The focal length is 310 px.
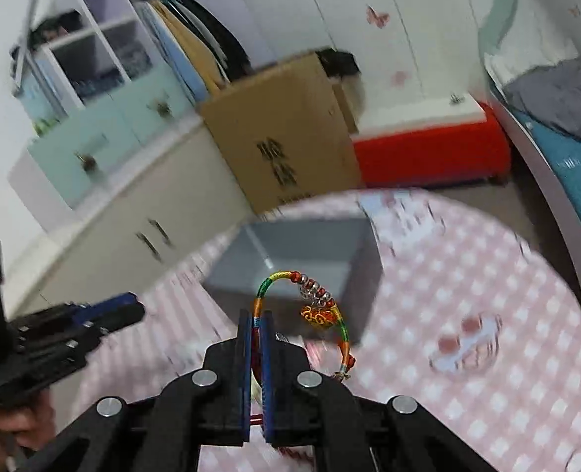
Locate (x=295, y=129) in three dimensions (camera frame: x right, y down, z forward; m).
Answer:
(0.023, -0.377, 1.046)

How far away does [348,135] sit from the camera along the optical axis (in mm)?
1310

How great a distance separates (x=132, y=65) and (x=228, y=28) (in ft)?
2.08

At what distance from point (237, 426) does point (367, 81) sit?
5.633 ft

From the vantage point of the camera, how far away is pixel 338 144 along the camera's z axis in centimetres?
113.0

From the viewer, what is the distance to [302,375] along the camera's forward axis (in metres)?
0.08

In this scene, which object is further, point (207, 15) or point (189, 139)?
point (207, 15)

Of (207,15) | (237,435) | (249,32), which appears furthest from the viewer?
(249,32)

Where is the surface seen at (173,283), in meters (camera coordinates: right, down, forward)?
(-0.171, 0.070, 0.423)

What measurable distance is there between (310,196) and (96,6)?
1351 mm

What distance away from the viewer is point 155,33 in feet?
3.35

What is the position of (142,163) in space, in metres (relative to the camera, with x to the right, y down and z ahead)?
(-0.506, -0.256, 0.949)

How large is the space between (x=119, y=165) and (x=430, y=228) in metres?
0.97

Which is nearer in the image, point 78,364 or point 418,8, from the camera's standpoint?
point 78,364

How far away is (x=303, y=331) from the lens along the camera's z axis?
259 mm

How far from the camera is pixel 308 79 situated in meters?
0.96

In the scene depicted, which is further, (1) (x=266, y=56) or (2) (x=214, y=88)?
(1) (x=266, y=56)

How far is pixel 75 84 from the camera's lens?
746 mm

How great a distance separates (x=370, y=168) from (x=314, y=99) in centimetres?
55.6

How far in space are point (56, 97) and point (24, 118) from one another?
1.160 ft

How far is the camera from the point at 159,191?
3.066 feet

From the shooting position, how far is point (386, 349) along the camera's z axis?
231mm

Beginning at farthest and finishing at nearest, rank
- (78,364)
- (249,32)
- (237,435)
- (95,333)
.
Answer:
(249,32) > (95,333) > (78,364) > (237,435)
